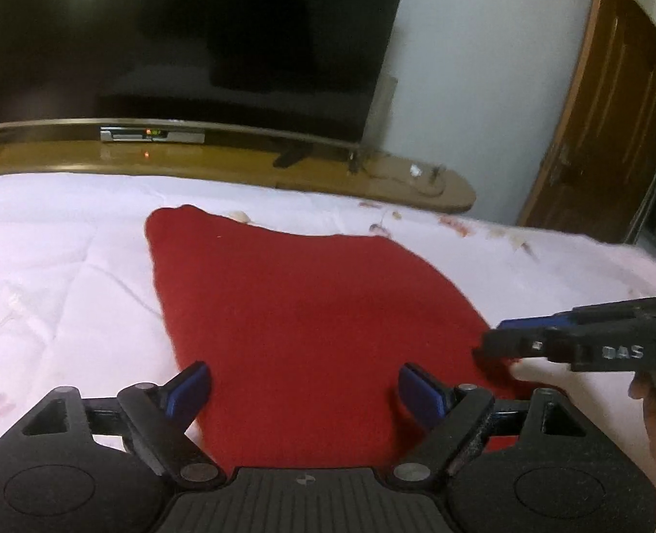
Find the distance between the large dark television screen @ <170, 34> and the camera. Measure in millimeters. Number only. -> 641
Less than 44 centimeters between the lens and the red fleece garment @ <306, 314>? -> yes
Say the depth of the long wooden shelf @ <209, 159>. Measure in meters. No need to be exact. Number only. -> 0.81
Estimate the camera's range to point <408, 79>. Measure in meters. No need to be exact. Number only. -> 1.11
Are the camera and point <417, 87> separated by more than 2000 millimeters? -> no
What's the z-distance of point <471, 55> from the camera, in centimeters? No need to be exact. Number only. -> 110
